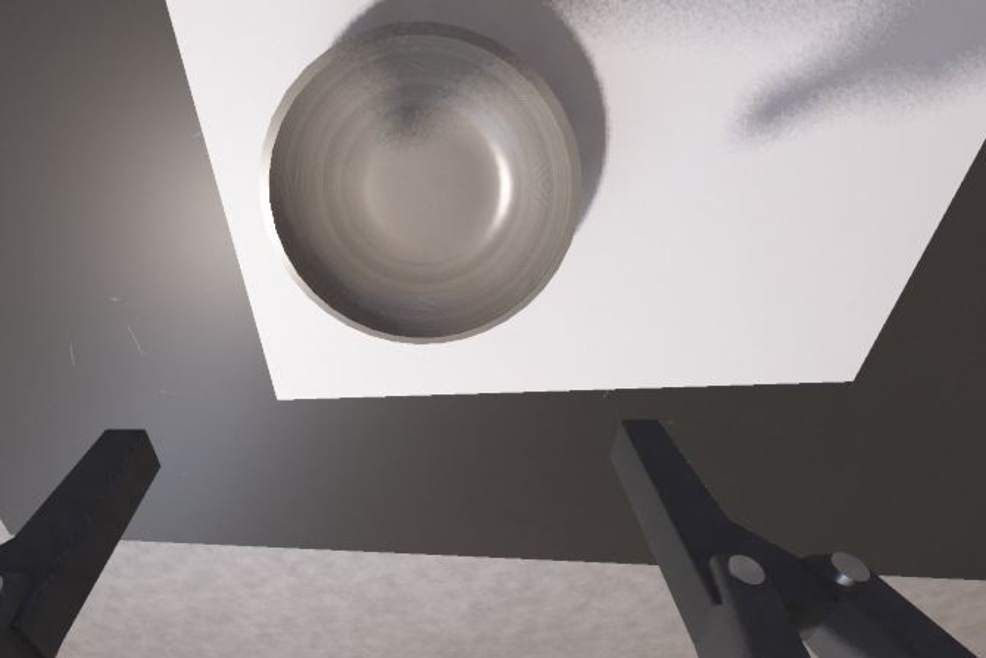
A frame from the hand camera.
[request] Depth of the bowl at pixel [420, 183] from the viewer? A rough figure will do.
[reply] about 18 centimeters
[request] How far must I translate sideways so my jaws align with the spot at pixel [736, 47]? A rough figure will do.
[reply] right by 11 centimeters
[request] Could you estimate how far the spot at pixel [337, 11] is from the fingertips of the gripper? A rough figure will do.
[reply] about 14 centimeters
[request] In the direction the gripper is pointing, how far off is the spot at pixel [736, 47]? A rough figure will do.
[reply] about 11 centimeters
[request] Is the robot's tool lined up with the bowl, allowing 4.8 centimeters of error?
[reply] yes
